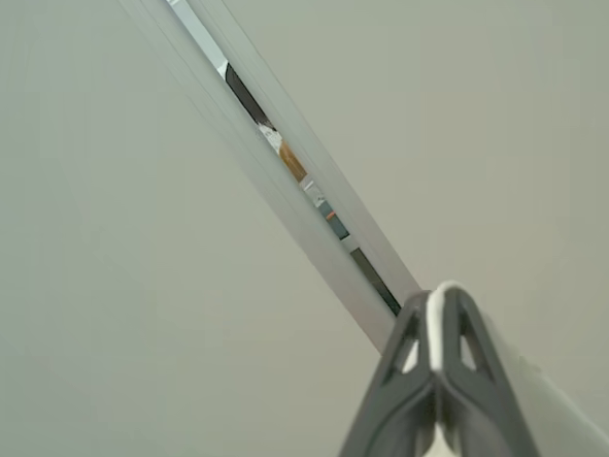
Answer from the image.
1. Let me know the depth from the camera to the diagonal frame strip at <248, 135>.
I'd say 58 centimeters.
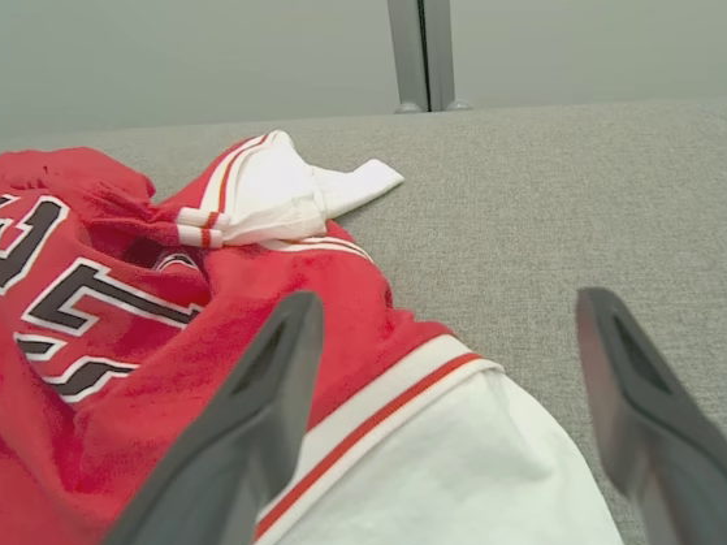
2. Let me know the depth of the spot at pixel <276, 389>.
I'd say 9 centimeters.
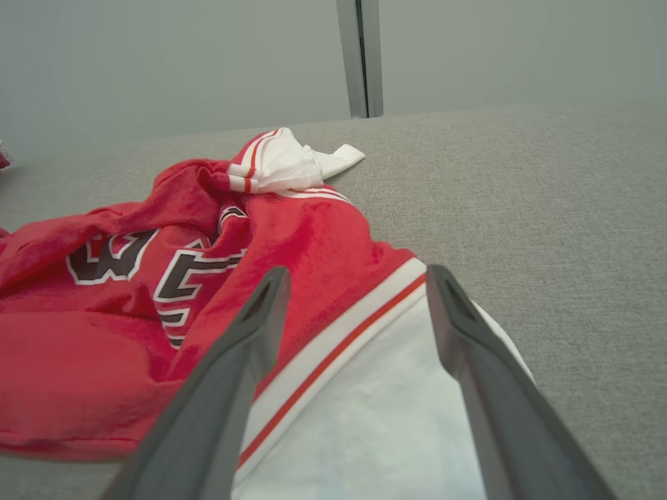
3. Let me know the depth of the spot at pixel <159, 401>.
I'd say 14 centimeters.
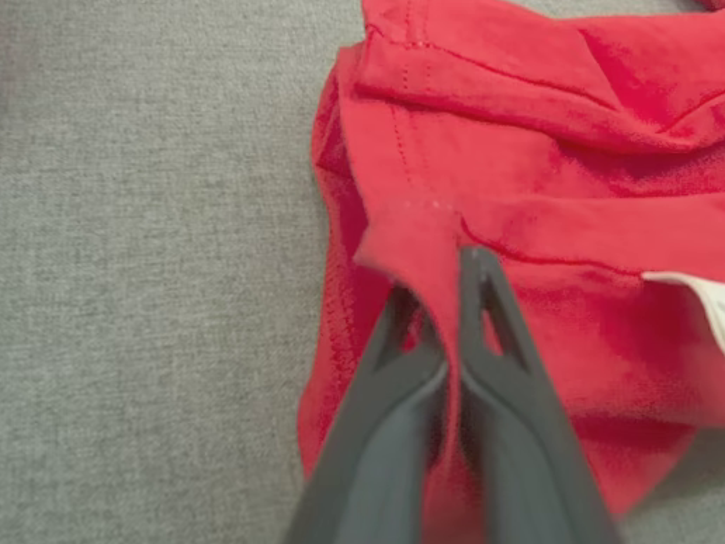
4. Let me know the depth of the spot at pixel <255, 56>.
I'd say 23 centimeters.
